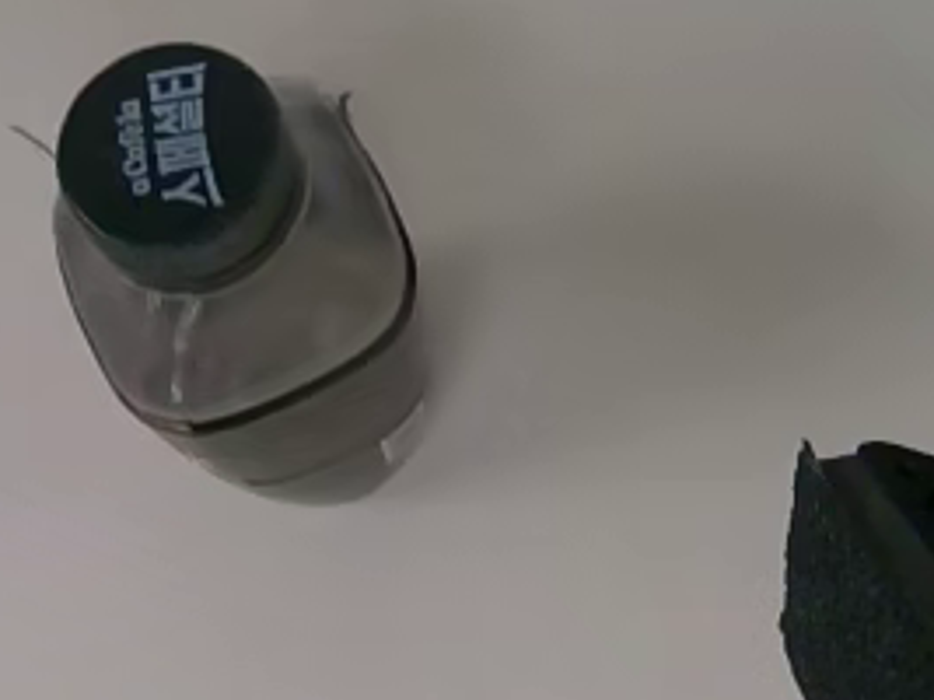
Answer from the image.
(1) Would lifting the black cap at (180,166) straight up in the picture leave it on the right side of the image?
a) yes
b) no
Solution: b
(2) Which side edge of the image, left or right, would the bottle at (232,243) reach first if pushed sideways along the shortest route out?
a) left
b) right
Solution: a
